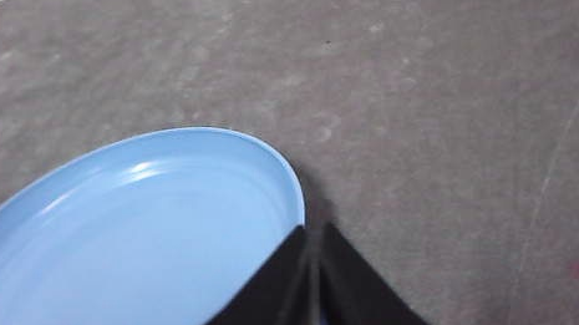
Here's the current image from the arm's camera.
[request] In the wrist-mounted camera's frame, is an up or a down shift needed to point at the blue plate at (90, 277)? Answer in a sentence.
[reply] It has to go down to point at the blue plate at (90, 277).
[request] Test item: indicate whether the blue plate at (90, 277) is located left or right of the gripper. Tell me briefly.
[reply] Left, that's it.
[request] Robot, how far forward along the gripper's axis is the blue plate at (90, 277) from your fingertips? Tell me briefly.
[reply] Approx. 137 mm.
